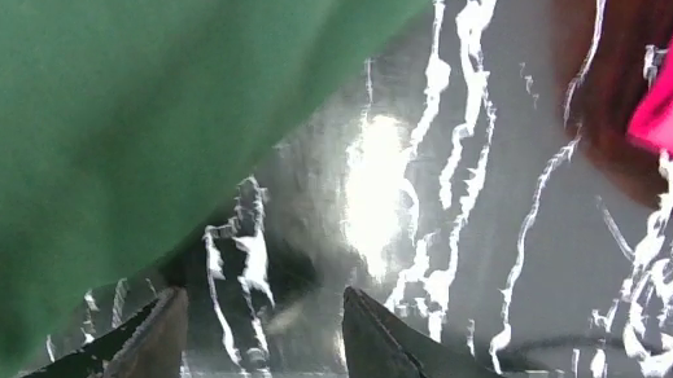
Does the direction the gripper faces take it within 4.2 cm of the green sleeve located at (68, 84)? nope
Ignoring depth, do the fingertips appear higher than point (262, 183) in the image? Nope.
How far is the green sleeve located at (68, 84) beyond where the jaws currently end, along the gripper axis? Still 3.5 cm.
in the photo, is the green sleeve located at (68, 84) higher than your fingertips Yep.
